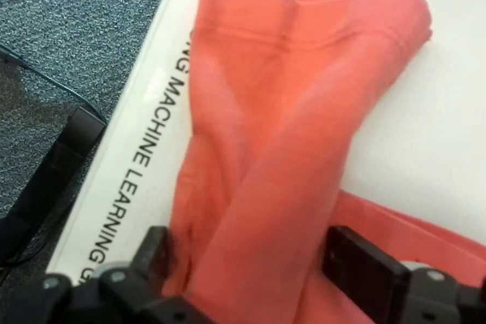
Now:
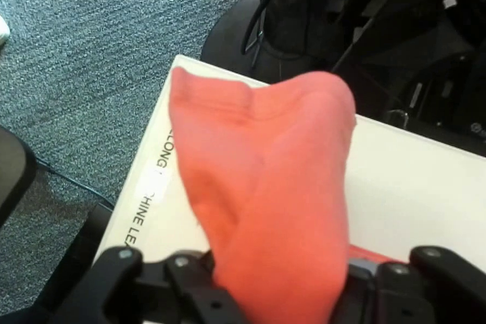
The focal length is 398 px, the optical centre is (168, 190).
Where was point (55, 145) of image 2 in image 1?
[28, 34]
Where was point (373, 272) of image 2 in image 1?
on the gripper
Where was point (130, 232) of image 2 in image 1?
[126, 179]
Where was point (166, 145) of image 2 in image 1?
[193, 37]
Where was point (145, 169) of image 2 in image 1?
[156, 76]
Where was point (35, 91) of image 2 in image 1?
out of view
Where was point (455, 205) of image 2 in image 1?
out of view
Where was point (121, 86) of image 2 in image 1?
out of view
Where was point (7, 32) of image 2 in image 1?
out of view
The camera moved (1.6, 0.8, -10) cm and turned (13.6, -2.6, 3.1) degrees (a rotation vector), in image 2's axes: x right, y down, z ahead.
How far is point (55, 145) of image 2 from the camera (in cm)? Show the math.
Match in image 1: (28, 34)
Lens distortion: small
Corrected for the turn = (28, 34) rotated by (-13.6, 2.6, -3.1) degrees = (50, 143)
Shift in x = 50 - 55 = -5 px, too small to triangulate
Depth ~ 117.9 cm
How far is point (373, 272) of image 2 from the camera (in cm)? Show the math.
Match in image 1: it moves with the camera, so can't triangulate
Depth ~ 11.8 cm
